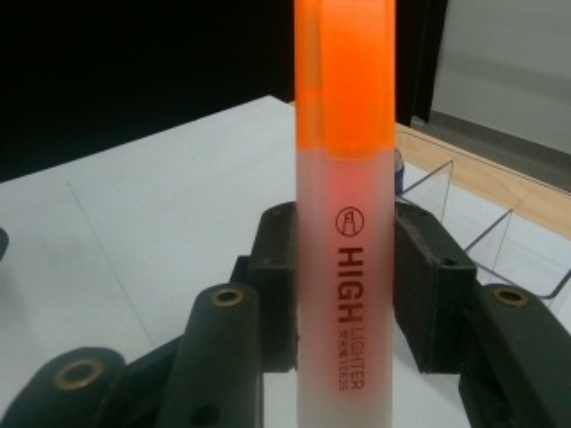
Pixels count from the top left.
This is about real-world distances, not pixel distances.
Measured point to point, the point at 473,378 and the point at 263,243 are 4.9 centimeters apart.
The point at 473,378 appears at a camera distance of 7.0 centimeters.
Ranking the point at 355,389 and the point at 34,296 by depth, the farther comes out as the point at 34,296.
